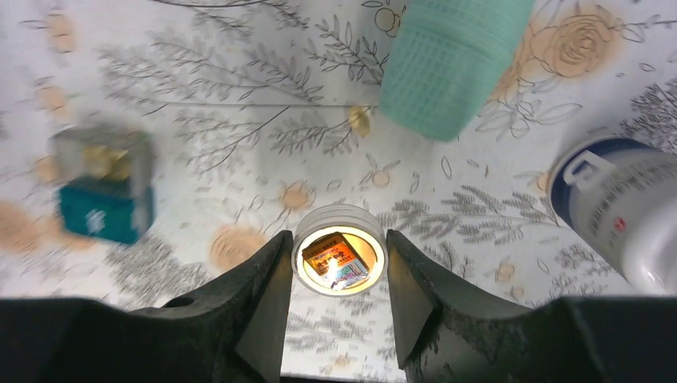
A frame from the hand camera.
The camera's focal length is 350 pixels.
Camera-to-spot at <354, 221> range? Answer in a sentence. From the lens, the spot at <354, 221> is about 13.4 centimetres away.
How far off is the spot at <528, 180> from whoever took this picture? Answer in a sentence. The range from the camera to the spot at <528, 180> is 18.4 centimetres.
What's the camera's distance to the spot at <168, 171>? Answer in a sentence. The spot at <168, 171> has a depth from the camera of 18.9 centimetres.
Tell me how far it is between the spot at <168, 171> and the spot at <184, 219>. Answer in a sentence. The actual distance between the spot at <168, 171> and the spot at <184, 219> is close to 3.1 centimetres.
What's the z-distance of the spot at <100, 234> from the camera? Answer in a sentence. The distance between the lens and the spot at <100, 234> is 18.1 centimetres.
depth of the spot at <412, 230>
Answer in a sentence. In this image, the depth of the spot at <412, 230> is roughly 20.0 centimetres.
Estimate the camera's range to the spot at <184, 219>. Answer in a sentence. Relative to the camera, the spot at <184, 219> sits at a depth of 20.3 centimetres.
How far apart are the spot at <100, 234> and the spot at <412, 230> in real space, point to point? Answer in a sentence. Taking depth into account, the spot at <100, 234> and the spot at <412, 230> are 16.9 centimetres apart.
